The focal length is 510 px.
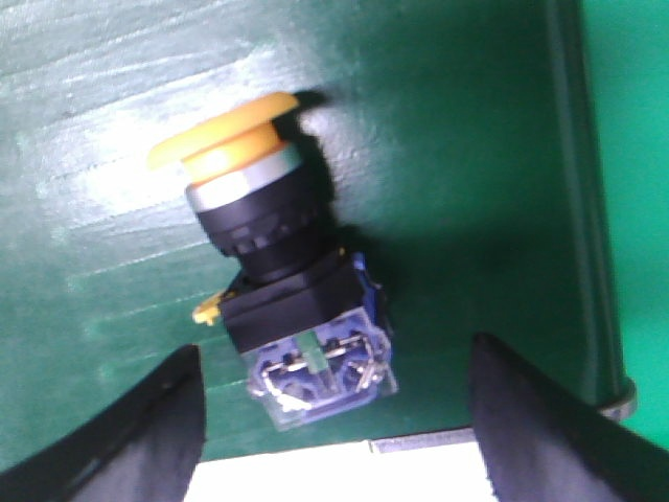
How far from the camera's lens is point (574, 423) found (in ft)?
0.26

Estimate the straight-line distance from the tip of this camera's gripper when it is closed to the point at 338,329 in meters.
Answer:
0.01

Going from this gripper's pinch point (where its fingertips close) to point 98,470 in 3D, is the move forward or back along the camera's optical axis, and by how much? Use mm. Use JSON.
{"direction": "back", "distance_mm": 48}

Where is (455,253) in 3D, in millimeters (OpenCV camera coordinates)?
(35, 4, 146)

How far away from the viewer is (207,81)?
0.14 meters

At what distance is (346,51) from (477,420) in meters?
0.10

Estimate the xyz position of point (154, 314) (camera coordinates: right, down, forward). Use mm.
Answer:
(-55, 23, 159)

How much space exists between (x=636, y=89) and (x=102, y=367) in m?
0.21

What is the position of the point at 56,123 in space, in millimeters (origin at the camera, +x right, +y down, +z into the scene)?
(-77, -32, 146)

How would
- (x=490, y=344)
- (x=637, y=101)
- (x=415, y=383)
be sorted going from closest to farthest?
(x=490, y=344) → (x=415, y=383) → (x=637, y=101)

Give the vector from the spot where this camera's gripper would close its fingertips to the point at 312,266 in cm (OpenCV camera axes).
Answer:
(-0.8, -2.5, 0.5)

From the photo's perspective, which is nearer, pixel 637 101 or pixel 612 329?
pixel 612 329

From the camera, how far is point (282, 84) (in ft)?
0.46

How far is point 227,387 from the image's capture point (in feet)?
0.54

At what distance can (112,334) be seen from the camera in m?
0.16

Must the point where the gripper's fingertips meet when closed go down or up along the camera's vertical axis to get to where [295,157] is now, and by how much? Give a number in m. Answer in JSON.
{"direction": "up", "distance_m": 0.051}

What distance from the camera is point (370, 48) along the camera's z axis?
0.444 ft

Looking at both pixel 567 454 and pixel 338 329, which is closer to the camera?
pixel 567 454

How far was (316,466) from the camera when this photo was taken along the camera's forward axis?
0.17m

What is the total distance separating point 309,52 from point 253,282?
6.2 cm

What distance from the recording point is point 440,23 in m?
0.13

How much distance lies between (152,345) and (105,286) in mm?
23

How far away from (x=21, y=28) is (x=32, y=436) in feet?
0.42

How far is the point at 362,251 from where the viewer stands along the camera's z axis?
14.8 cm

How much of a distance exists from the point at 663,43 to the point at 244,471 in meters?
0.21

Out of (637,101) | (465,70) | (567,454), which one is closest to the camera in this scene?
(567,454)

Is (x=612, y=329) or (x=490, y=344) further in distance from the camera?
(x=612, y=329)
